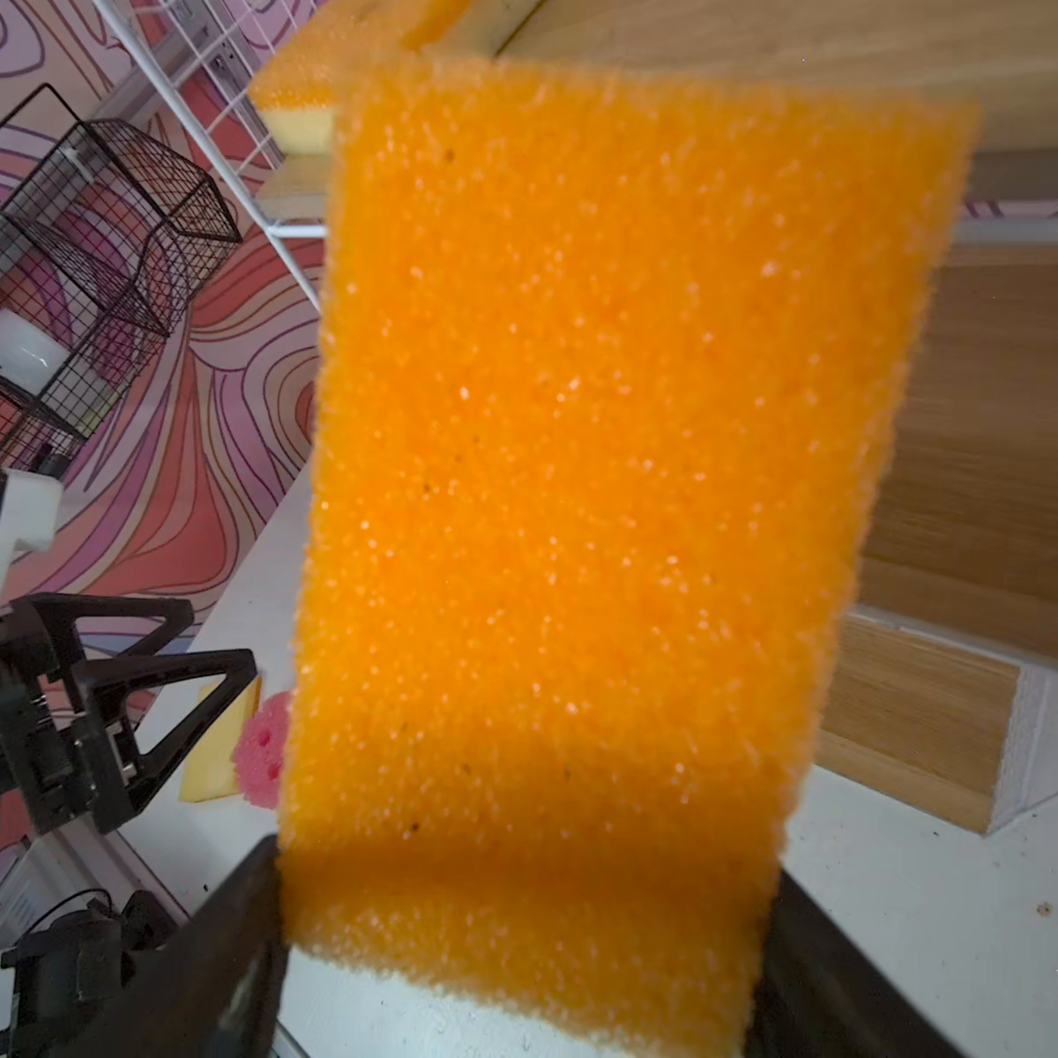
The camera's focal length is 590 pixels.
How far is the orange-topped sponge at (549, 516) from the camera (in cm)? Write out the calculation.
Actual span ~ 6.6 cm
Edges: (314, 456), (852, 593)
Span in pixels = sqrt((852 - 314)**2 + (593 - 456)**2) = 555 px
Depth = focal length * actual span / span in pixels = 590 * 6.6 / 555 = 7.0 cm
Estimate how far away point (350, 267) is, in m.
0.070
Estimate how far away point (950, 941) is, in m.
0.351
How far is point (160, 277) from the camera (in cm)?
65.6
